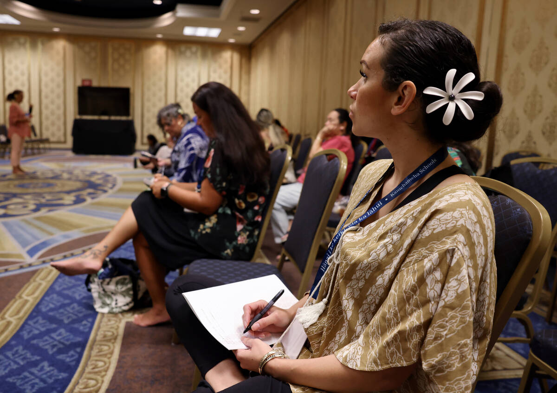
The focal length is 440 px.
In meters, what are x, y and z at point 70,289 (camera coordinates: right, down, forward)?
(-1.29, 0.58, 2.73)

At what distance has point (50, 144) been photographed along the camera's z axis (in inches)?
500

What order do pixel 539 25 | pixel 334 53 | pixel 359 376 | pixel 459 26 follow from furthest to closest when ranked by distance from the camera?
pixel 334 53
pixel 459 26
pixel 539 25
pixel 359 376

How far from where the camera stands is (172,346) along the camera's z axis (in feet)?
6.79

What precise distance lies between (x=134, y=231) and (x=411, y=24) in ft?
5.58

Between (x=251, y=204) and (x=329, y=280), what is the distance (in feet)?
4.01

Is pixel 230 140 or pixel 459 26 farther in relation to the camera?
pixel 459 26

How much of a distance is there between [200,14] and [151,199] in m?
8.71

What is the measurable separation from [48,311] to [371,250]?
7.17 ft

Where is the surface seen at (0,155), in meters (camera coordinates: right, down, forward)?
(-6.66, -0.99, 10.56)

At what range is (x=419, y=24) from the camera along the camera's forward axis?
0.84 meters

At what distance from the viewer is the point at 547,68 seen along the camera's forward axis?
2.98m

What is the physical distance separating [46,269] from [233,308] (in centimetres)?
241

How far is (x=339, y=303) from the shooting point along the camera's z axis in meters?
0.90

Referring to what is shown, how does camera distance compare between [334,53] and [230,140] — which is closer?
[230,140]

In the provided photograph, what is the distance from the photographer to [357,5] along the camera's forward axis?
543cm

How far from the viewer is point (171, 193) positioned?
6.79 ft

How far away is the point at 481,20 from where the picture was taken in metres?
3.50

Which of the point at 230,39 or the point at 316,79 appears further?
the point at 230,39

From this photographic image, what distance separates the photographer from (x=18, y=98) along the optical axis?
7750 millimetres

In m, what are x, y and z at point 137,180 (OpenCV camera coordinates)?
(-2.33, -0.26, 7.27)

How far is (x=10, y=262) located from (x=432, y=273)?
129 inches

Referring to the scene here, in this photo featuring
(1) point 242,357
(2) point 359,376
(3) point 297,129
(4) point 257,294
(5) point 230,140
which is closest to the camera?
(2) point 359,376
